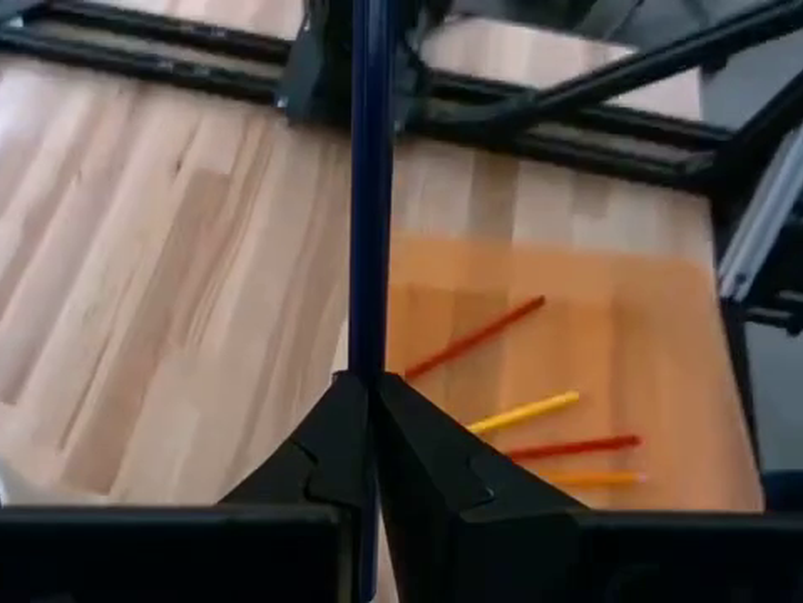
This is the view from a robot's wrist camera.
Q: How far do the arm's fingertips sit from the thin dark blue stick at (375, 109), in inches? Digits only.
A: 2.2
